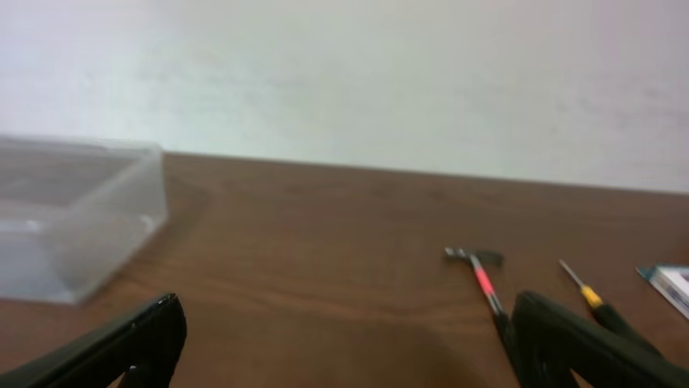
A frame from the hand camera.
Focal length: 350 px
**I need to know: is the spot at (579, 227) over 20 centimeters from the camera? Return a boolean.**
true

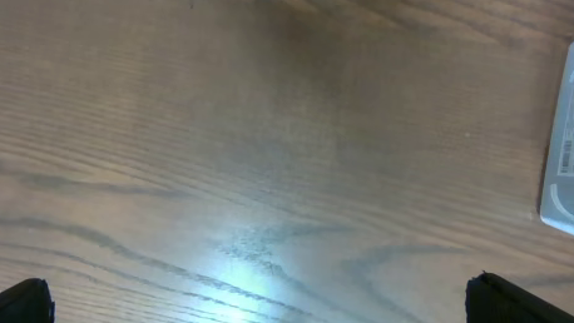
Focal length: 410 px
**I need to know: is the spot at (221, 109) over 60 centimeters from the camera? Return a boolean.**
false

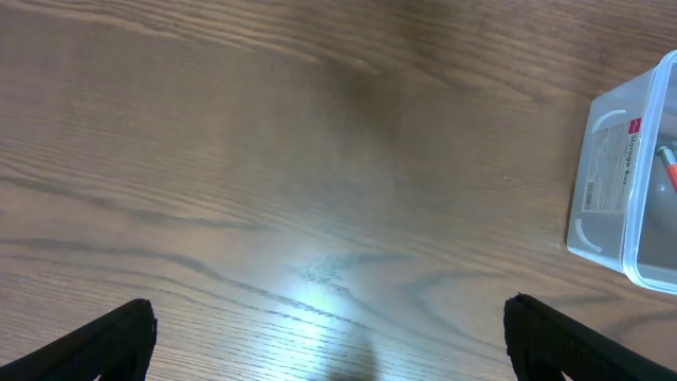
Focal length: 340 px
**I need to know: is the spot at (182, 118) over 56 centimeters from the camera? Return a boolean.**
false

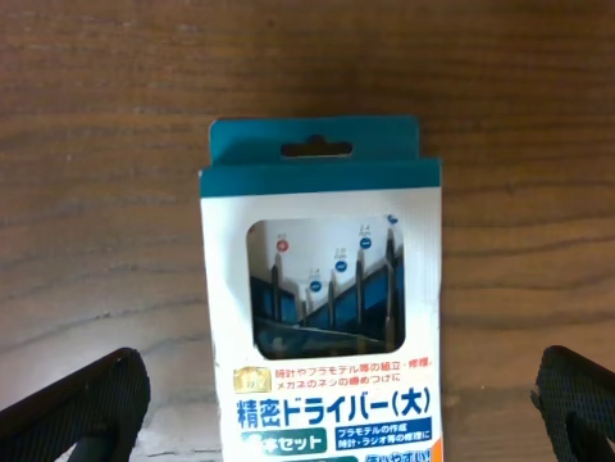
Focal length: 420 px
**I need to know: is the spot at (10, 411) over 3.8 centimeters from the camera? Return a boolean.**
true

